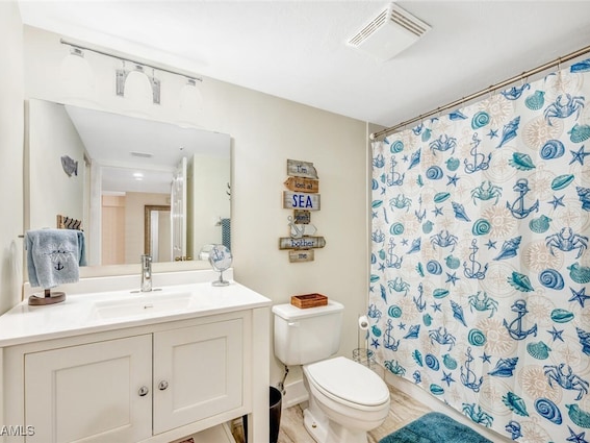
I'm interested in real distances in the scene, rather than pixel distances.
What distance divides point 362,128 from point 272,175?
1031mm

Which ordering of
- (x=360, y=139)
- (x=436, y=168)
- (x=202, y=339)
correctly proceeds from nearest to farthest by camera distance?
(x=202, y=339), (x=436, y=168), (x=360, y=139)

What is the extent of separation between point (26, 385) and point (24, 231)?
75 centimetres

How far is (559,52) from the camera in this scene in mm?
1528

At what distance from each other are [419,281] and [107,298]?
1.91 m

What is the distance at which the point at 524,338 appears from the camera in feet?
4.85

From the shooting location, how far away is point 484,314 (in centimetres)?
165

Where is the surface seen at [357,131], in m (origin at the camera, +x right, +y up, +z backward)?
(0.55, 0.78, -2.49)

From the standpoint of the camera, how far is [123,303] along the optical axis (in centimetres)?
137

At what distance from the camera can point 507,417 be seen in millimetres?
1549

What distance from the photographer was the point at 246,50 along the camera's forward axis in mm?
1531

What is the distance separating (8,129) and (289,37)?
1307 mm

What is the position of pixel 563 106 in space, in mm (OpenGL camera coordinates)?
(1278, 545, -1352)

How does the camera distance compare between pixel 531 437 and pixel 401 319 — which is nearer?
pixel 531 437

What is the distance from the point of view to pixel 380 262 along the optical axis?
2.38 m

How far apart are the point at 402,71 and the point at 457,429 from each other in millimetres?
2231

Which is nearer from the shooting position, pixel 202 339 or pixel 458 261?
pixel 202 339

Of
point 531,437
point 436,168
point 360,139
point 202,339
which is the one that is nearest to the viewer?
point 202,339

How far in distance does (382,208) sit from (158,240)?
5.57 feet

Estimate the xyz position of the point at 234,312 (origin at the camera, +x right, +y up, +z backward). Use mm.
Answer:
(-270, -405, -1271)

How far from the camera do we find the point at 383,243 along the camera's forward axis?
235cm

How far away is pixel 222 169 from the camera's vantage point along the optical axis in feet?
6.11

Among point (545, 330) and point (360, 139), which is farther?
point (360, 139)
